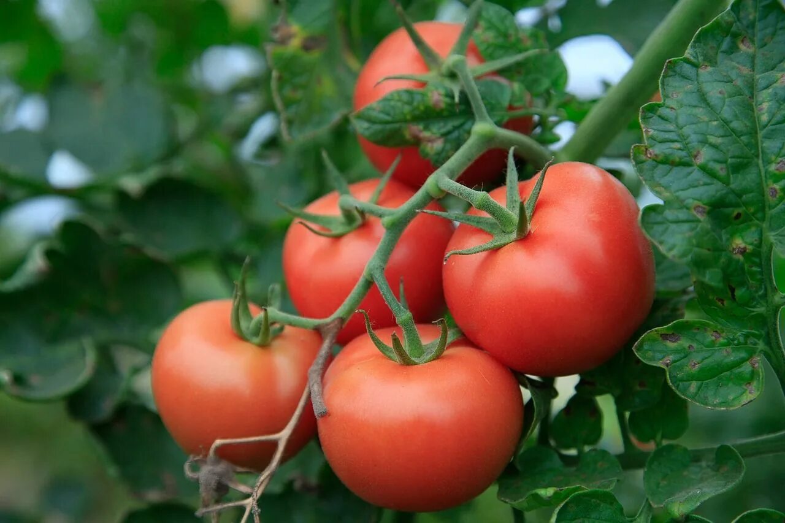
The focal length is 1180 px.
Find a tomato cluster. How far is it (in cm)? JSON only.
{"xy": [482, 293], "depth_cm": 39.8}
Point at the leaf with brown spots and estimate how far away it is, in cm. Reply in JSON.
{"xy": [706, 362], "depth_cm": 39.5}
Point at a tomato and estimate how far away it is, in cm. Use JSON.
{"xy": [557, 276], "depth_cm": 38.6}
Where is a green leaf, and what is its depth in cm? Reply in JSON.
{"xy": [428, 117], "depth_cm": 44.3}
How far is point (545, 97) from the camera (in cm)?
47.0
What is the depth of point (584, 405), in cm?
44.9
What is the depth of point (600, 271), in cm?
38.7
